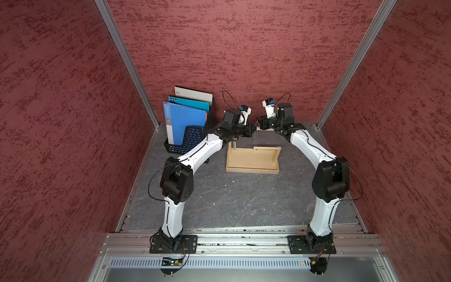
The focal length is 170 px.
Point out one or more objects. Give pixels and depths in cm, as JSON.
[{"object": "white grey folder", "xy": [192, 95], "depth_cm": 99.7}]
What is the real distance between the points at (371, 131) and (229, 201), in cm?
77.8
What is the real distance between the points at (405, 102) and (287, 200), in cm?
64.5
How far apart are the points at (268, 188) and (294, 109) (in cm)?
59.5
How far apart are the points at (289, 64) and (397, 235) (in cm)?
90.7
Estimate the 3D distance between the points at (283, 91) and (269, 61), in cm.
23.3
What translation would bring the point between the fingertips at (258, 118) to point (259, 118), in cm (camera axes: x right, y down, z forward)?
0.4, 0.1, -2.0
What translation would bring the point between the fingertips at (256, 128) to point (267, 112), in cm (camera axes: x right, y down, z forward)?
4.6, -7.3, -4.7
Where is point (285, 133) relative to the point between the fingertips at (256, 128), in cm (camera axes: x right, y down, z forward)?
9.1, 3.0, -17.5
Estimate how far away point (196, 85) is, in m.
1.026
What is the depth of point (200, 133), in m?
0.869
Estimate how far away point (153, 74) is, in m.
0.974
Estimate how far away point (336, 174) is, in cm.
56.6
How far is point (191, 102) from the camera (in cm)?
93.6
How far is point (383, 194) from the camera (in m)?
0.752
